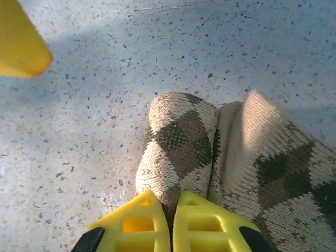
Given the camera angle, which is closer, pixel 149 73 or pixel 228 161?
pixel 228 161

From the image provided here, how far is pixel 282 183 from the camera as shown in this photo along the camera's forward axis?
0.087 m

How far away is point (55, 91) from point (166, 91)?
0.099 metres

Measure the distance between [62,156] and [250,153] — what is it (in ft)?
0.413

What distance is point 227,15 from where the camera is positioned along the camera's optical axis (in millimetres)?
162

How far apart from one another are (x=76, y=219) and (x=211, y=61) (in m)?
0.138

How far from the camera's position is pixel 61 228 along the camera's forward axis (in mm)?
125

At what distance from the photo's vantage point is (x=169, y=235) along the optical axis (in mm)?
61

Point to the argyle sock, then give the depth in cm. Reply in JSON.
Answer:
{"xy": [181, 139], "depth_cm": 9.0}

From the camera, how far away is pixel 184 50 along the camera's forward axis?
0.158 meters

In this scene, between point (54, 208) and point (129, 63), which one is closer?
point (54, 208)

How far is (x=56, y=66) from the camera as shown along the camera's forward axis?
188 millimetres

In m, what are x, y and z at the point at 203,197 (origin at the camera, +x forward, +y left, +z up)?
(0.090, -0.015, -0.031)

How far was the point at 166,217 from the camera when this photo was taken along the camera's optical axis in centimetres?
7.0

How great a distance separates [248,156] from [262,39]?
0.100 metres

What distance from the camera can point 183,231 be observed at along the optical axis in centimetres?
6.0

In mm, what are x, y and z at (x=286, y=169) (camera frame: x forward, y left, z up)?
(86, -50, -17)

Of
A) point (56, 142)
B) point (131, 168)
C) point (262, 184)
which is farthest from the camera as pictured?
point (56, 142)
